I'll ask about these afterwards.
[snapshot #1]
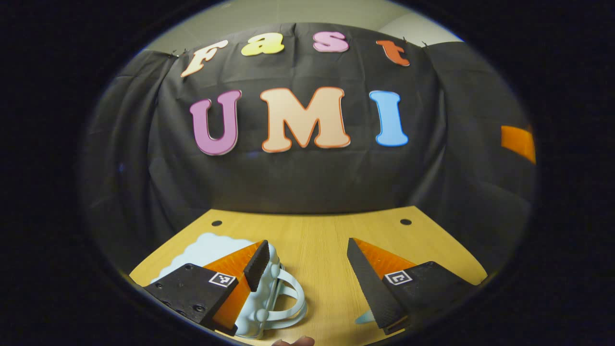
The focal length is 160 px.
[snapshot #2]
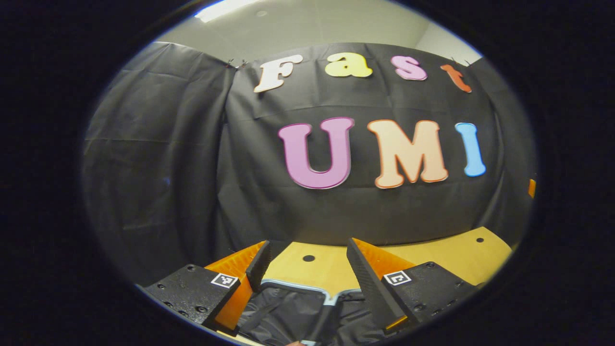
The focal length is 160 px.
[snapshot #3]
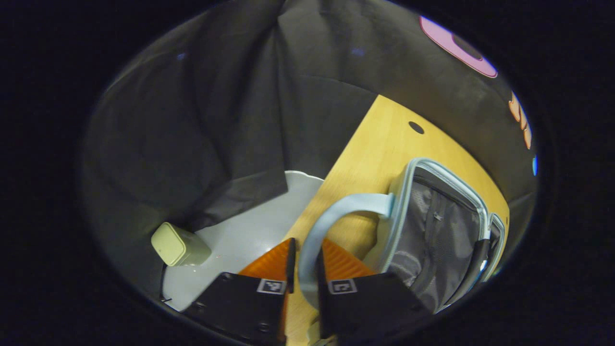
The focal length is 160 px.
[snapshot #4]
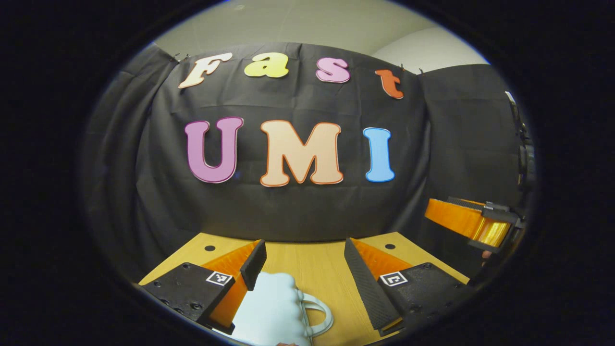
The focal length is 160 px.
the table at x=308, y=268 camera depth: 47.8 centimetres.
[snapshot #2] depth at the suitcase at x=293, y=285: 33.8 centimetres.
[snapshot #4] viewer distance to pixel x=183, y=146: 52.2 centimetres.
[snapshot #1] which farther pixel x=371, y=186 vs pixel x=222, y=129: Pixel x=371, y=186.
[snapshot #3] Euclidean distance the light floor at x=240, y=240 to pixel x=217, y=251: 16.8 centimetres.
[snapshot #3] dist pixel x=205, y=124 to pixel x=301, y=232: 42.7 centimetres.
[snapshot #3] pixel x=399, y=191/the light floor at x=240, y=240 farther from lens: The light floor at x=240, y=240.
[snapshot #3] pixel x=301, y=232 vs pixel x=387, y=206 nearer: Pixel x=387, y=206.
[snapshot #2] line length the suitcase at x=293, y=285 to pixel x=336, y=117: 68.2 centimetres.
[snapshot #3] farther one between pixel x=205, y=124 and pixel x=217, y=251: Pixel x=217, y=251.
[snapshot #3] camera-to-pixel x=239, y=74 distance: 31.4 centimetres.
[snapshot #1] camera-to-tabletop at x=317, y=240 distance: 49.4 centimetres.
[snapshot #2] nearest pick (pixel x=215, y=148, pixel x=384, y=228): Pixel x=384, y=228.
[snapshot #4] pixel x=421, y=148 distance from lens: 72.9 centimetres.
